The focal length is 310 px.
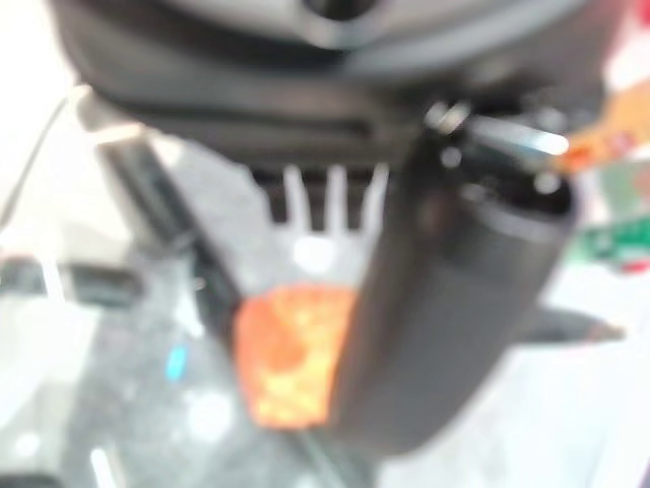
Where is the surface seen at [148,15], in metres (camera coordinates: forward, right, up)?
(0.036, -0.023, 0.029)

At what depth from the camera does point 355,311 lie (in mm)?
77

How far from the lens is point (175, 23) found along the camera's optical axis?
36mm

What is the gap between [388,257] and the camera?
63 mm

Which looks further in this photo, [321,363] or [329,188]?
[321,363]

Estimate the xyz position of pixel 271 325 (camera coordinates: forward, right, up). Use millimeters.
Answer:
(182, -40, -41)

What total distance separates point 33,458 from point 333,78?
0.258 metres

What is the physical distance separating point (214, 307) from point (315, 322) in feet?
0.298

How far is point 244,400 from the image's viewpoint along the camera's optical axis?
233mm

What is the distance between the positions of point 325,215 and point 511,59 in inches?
3.95

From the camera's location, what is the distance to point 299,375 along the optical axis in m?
0.168

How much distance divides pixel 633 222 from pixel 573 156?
87 mm

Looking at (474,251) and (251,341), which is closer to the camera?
(474,251)

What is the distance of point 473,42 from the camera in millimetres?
36

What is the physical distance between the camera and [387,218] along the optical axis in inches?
2.50

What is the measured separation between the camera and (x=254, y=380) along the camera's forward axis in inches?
6.79

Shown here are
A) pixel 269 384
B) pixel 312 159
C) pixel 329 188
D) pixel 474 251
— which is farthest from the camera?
pixel 269 384

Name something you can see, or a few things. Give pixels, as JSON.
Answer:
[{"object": "orange fruit", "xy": [289, 351]}]
